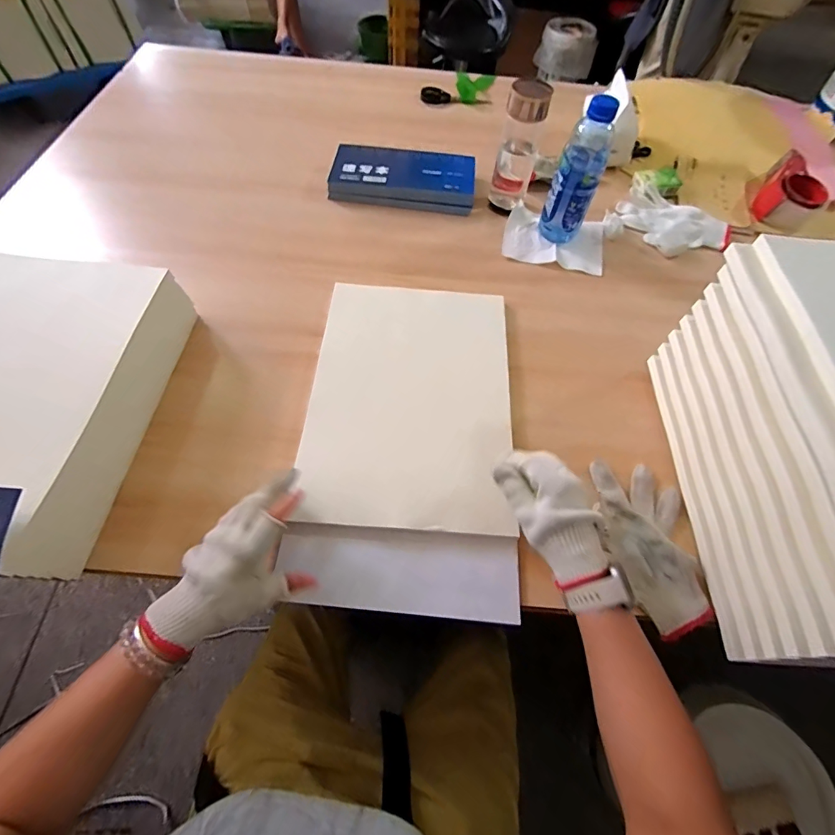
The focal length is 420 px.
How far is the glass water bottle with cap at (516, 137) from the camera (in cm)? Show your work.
Endpoints: (534, 78), (501, 213)
True span ≈ 23.4 cm
Span in the image = sqrt((534 - 501)^2 + (213 - 78)^2) = 139 px
Depth = focal length * true span / span in the image = 420 * 23.4 / 139 = 70.7 cm
